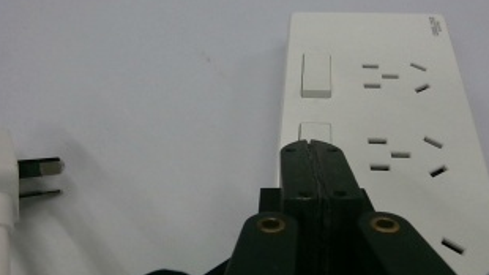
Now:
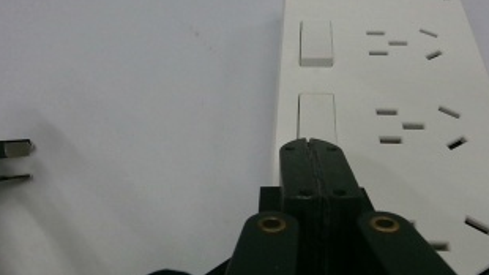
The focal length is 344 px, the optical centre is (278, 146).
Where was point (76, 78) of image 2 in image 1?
[99, 100]
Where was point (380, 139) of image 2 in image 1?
[371, 166]
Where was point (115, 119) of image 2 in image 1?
[135, 139]
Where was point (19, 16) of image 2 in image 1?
[47, 40]
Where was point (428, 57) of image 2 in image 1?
[416, 90]
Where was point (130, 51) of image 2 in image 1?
[147, 75]
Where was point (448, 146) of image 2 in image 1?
[431, 173]
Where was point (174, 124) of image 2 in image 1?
[188, 145]
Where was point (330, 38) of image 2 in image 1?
[329, 71]
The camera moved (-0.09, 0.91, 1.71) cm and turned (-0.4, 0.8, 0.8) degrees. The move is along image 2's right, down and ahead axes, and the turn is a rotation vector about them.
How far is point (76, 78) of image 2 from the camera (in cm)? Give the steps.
In image 1: (99, 100)
Lens distortion: small
Corrected for the turn = (99, 100) rotated by (0.4, -0.8, -0.8) degrees = (92, 100)
Disparity in y = 100 - 78 = 22 px
Pixels from centre = 100 - 146 = -46 px
Depth = (focal length * move down - pixels from centre * move ahead) / disparity = (344 * 0.91 - (-46) * 1.71) / 22 = (313.04 - (-78.66)) / 22 = 391.7 / 22 = 17.8 cm
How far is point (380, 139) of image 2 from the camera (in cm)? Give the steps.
In image 1: (371, 166)
Lens distortion: small
Corrected for the turn = (371, 166) rotated by (0.4, -0.8, -0.8) degrees = (366, 162)
Disparity in y = 162 - 139 = 23 px
Pixels from centre = 162 - 146 = 16 px
Depth = (focal length * move down - pixels from centre * move ahead) / disparity = (344 * 0.91 - 16 * 1.71) / 23 = (313.04 - 27.36) / 23 = 285.68 / 23 = 12.4 cm
